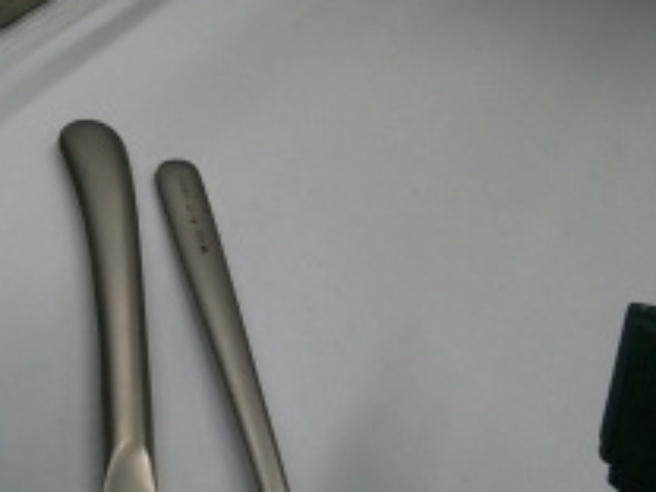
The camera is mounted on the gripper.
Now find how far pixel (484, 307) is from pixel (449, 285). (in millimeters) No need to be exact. 11
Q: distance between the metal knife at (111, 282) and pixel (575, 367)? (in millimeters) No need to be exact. 120
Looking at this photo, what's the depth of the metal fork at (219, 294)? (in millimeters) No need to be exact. 169
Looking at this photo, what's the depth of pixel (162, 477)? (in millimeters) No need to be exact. 138
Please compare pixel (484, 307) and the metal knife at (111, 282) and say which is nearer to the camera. metal knife at (111, 282)
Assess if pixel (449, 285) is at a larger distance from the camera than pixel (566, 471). yep
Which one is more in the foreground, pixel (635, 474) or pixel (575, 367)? pixel (635, 474)
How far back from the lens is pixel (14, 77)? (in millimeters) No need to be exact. 210
